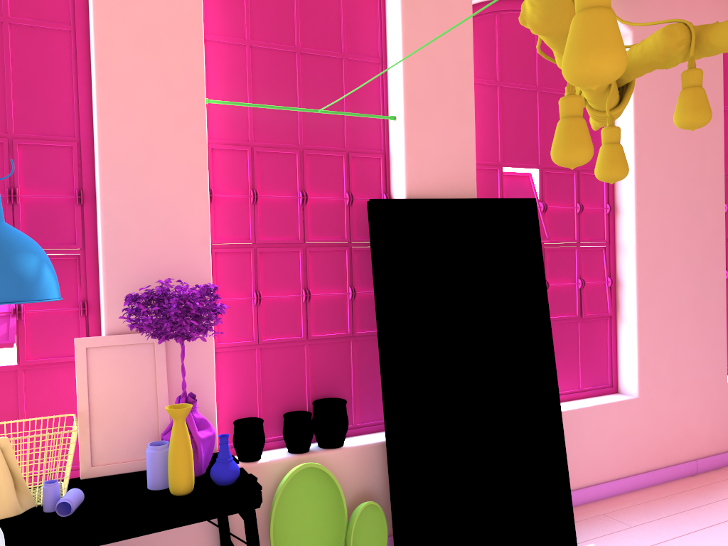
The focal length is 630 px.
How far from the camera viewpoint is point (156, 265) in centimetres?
327

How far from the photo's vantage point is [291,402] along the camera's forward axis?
3.85 metres

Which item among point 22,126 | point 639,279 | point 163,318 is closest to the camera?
point 163,318

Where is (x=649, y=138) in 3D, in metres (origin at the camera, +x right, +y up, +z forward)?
(2.23, 1.10, 4.92)

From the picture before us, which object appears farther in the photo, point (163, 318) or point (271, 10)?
point (271, 10)

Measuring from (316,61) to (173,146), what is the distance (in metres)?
1.13

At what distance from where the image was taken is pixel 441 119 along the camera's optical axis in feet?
13.3

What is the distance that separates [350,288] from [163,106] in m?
1.52

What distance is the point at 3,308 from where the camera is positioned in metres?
3.18

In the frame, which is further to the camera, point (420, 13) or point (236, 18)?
point (420, 13)

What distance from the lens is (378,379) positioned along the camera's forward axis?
13.5 ft

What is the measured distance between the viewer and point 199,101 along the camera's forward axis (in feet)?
11.0

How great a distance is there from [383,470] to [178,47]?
2.70m

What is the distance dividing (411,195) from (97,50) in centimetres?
192

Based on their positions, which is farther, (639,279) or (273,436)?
(639,279)

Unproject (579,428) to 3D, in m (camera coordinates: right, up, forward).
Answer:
(1.58, -1.08, 4.62)

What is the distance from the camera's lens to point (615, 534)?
4.09 metres

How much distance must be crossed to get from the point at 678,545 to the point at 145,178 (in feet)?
12.6

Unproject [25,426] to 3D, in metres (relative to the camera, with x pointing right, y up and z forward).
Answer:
(-1.72, -0.74, 3.20)

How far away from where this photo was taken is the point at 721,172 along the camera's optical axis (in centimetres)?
533

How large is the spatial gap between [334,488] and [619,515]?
2.19 metres

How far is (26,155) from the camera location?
3.19 meters

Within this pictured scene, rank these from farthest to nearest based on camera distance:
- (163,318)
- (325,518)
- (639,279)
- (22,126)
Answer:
1. (639,279)
2. (325,518)
3. (22,126)
4. (163,318)
